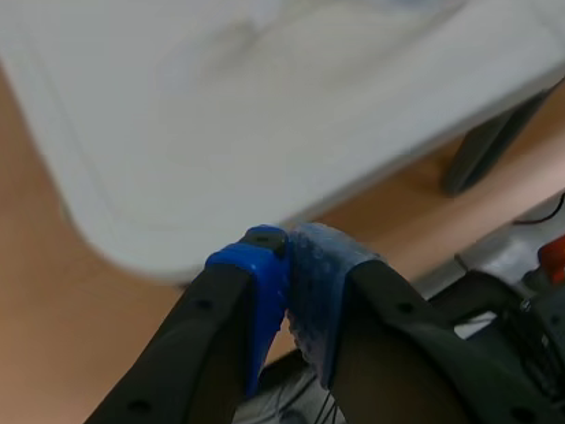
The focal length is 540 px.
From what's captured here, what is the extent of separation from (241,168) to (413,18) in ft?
0.41

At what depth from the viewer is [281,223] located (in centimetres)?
27.3

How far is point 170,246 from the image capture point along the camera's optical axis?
0.27 meters

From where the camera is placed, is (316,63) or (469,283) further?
(469,283)

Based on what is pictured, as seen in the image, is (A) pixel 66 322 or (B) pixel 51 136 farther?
(A) pixel 66 322

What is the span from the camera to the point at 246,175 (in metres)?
0.28

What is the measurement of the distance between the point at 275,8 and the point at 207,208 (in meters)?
0.12

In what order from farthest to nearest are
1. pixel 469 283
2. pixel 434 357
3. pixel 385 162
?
pixel 469 283 → pixel 385 162 → pixel 434 357

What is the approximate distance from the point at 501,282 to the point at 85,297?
1.199 feet

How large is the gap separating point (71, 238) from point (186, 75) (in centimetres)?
28.5

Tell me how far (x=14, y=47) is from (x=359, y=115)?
8.01 inches

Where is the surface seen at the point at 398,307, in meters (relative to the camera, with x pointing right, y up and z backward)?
(0.020, -0.017, -0.095)

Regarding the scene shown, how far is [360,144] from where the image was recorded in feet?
0.93

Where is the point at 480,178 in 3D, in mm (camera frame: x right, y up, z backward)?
(170, 29, -479)

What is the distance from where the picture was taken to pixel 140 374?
0.241 ft

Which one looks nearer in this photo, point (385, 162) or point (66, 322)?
point (385, 162)

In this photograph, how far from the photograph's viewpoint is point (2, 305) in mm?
498

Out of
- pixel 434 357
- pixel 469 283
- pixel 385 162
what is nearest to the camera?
pixel 434 357

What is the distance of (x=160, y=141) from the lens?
0.939 feet

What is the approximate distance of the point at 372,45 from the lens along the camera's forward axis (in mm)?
298

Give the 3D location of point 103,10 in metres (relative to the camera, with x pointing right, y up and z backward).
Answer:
(-0.106, 0.119, -0.313)

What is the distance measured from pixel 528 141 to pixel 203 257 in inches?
14.40

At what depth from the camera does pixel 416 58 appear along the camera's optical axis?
0.29m
